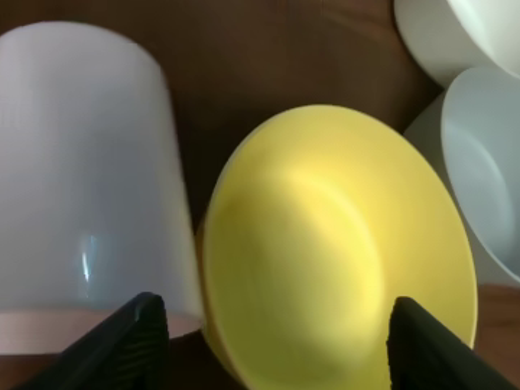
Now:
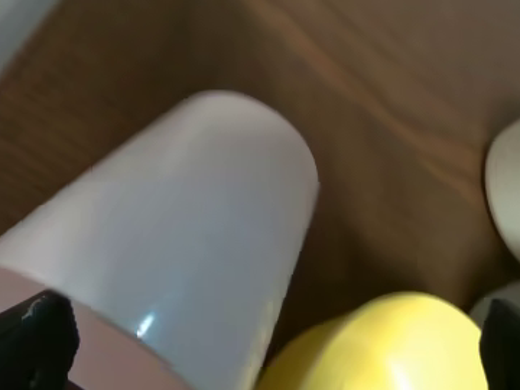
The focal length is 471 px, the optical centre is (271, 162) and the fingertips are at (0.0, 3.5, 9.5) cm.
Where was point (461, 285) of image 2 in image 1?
[389, 118]
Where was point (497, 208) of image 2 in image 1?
[411, 43]
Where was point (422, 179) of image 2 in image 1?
[331, 31]
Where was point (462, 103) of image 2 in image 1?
out of view
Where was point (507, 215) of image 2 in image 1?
[420, 46]
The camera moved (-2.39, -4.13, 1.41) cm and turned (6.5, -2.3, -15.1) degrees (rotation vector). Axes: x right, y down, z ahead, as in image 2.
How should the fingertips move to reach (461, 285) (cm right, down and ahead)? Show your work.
In image 1: (389, 118)
Lens distortion: small
Without the rotation = (389, 118) rotated by (-6.5, 2.3, 15.1) degrees = (410, 206)
Parallax in y = 206 − 285 = -79 px
Pixels from centre = 206 − 162 = 44 px
Depth = (focal length × move down − pixels from centre × move ahead) / parallax = (471 × (-4.13) − 44 × 1.41) / (-79) = (-1945.23 − 62.04) / (-79) = -2007.27 / (-79) = 25.4 cm
Right of the camera = (x − centre x) × depth / focal length = (461 − 271) × 25.4 / 471 = 10.2 cm
Down from the camera = (y − centre y) × depth / focal length = (285 − 162) × 25.4 / 471 = 6.6 cm
From the fingertips = (right, down, depth) − fingertips = (10.2, 6.6, 25.4) − (0.0, 3.5, 9.5) = (10.2, 3.1, 15.9) cm
Would the fingertips close on that exact spot? no
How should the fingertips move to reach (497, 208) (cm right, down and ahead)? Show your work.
In image 1: (411, 43)
Lens distortion: small
Without the rotation = (411, 43) rotated by (-6.5, 2.3, 15.1) degrees = (448, 139)
Parallax in y = 139 − 208 = -69 px
Pixels from centre = 139 − 162 = -23 px
Depth = (focal length × move down − pixels from centre × move ahead) / parallax = (471 × (-4.13) − (-23) × 1.41) / (-69) = (-1945.23 − (-32.43)) / (-69) = -1912.8 / (-69) = 27.7 cm
Right of the camera ≈ 13.5 cm
Down from the camera ≈ 2.7 cm
From the fingertips = (right, down, depth) − fingertips = (13.5, 2.7, 27.7) − (0.0, 3.5, 9.5) = (13.5, -0.8, 18.2) cm
Would the fingertips close on that exact spot? no
